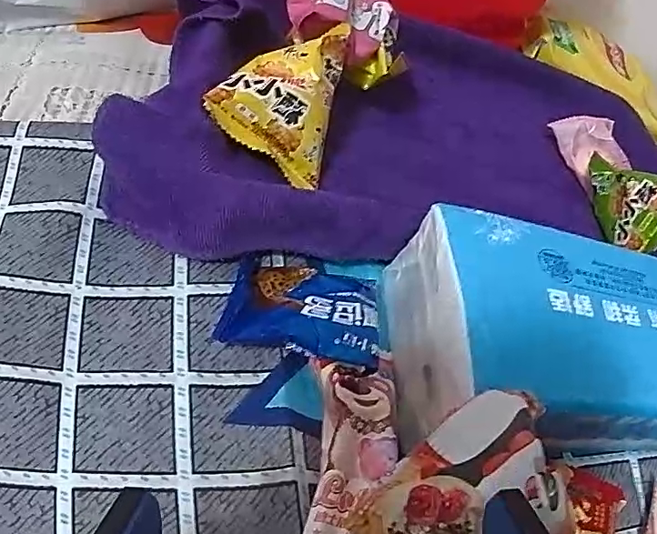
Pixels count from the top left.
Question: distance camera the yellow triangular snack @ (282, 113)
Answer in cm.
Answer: 25.1 cm.

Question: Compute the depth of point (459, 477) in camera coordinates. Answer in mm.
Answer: 138 mm.

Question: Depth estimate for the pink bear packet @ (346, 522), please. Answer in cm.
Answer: 13.9 cm.

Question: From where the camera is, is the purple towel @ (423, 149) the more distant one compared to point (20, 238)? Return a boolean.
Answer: True

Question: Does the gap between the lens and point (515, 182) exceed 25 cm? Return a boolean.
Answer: True

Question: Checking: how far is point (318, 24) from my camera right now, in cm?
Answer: 26.6 cm.

